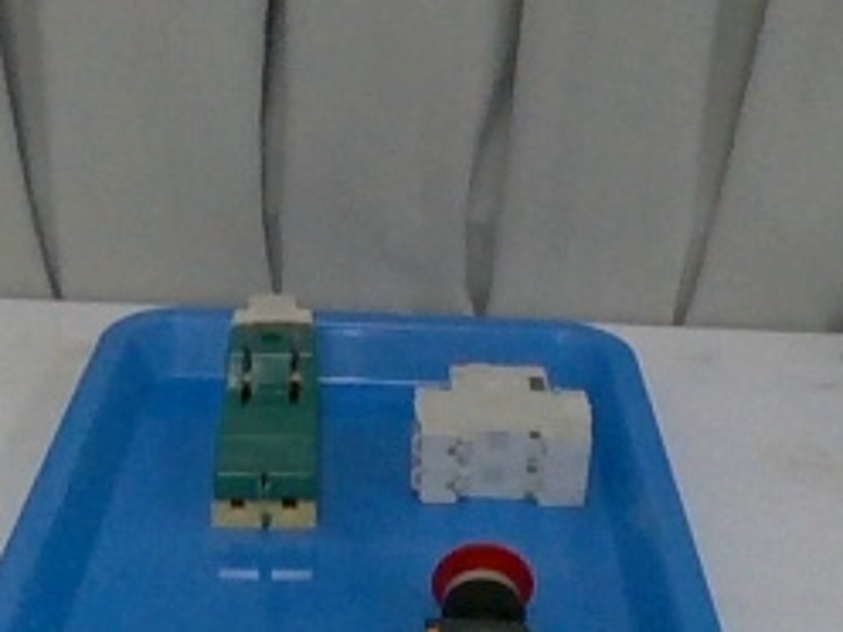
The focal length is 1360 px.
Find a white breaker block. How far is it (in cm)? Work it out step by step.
Position in the image: (501, 433)
Endpoints: (416, 432), (589, 436)
Span in the image = sqrt((589 - 416)**2 + (436 - 432)**2) = 173 px
Physical span ~ 7.5 cm
Depth = focal length * physical span / span in the image = 1360 * 7.5 / 173 = 59.0 cm
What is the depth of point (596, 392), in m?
0.658
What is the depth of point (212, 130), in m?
0.701
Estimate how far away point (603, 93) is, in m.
0.673
